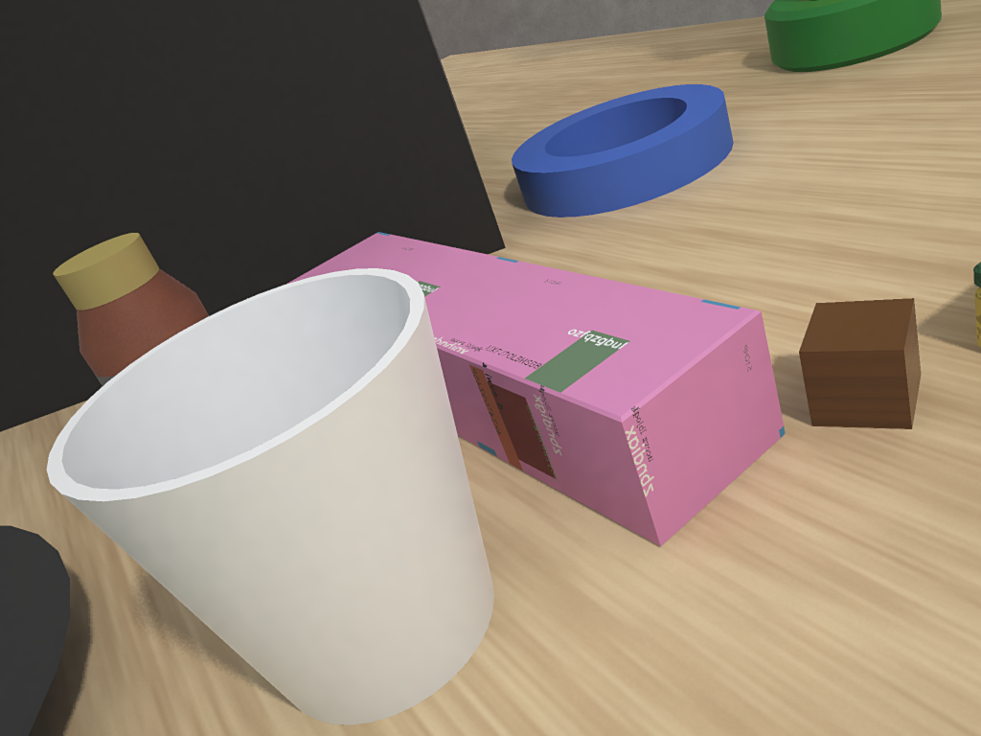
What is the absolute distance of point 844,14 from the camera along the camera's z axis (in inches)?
17.31

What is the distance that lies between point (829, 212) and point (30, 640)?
0.997 feet

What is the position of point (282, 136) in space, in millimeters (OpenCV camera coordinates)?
(-93, -103, 362)

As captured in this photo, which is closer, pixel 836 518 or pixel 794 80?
pixel 836 518

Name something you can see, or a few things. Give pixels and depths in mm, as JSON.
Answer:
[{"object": "cube", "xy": [862, 364], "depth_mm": 196}, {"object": "box", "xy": [593, 379], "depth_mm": 194}]

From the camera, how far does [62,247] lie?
1.231 ft

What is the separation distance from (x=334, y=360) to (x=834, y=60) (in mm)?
382

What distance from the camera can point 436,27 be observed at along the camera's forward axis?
3.354m

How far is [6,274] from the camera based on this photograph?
37.8cm

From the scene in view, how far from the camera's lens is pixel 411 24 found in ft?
1.133

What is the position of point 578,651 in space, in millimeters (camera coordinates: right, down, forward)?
(19, 62, 177)

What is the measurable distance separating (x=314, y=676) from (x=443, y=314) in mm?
121

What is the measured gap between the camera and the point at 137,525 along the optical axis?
0.140 meters

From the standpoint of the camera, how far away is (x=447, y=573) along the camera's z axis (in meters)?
0.172

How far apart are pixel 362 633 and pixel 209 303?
272 mm

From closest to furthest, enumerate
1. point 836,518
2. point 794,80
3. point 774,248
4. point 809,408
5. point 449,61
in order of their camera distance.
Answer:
point 836,518, point 809,408, point 774,248, point 794,80, point 449,61

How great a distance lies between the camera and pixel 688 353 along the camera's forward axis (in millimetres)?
189

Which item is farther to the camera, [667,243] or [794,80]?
[794,80]
